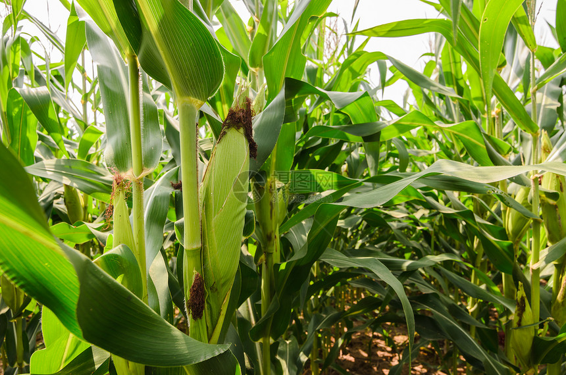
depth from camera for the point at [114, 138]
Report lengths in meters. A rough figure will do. That's 0.55 m.
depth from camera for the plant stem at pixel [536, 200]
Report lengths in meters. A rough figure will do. That's 0.77 m.
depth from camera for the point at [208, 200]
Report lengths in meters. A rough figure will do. That's 0.48 m.
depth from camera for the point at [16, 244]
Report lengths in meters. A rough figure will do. That's 0.36 m.
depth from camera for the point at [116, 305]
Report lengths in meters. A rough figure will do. That's 0.37 m.
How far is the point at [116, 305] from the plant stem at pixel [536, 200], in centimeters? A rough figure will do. Roughly 81 cm.
